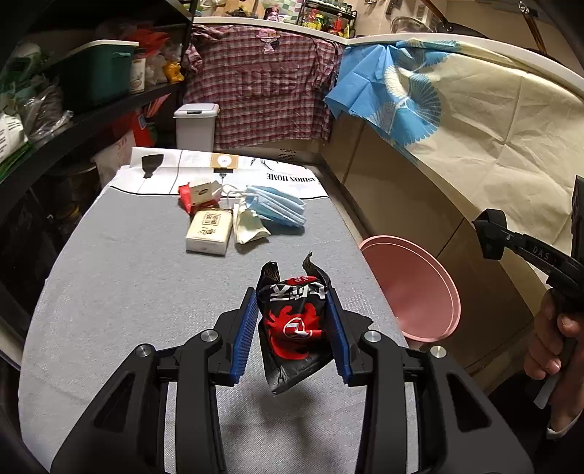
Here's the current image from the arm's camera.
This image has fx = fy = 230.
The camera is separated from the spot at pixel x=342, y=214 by 101.6 cm.
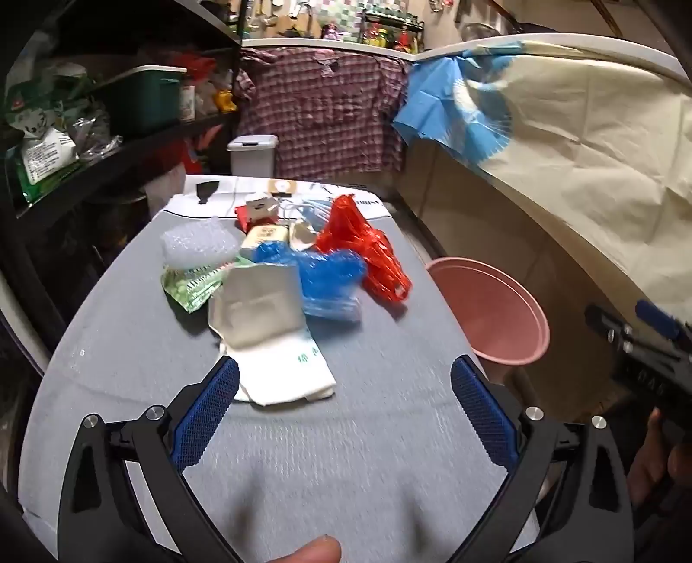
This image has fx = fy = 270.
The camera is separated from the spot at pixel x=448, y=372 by 22.8 cm.
